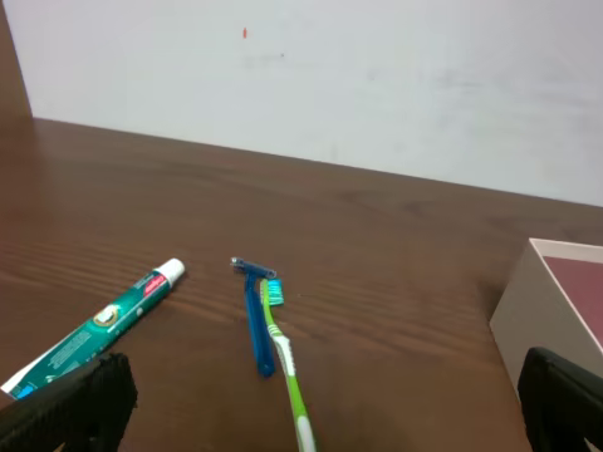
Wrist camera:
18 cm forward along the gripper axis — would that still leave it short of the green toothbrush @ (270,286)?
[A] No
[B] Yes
[B]
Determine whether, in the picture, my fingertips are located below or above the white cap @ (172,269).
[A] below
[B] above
[A]
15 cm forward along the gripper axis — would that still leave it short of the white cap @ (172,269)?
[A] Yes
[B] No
[A]
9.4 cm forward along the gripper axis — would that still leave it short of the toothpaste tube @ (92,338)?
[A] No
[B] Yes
[B]
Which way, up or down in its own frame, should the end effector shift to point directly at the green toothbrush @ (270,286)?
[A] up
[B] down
[B]
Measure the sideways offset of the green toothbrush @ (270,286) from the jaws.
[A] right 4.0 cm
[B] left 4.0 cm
[B]
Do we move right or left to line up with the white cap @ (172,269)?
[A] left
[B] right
[A]
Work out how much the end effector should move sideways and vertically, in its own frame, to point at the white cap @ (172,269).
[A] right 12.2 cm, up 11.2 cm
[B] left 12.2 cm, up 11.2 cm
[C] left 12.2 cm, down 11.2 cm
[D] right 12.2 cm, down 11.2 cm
[C]
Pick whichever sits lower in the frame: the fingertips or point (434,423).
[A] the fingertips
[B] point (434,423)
[B]
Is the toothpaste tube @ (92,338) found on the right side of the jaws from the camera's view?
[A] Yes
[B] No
[B]
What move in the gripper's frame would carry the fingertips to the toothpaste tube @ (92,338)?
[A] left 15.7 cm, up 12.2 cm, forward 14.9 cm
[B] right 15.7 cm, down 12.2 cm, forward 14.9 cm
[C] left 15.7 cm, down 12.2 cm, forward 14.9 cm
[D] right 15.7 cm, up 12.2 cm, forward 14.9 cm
[C]
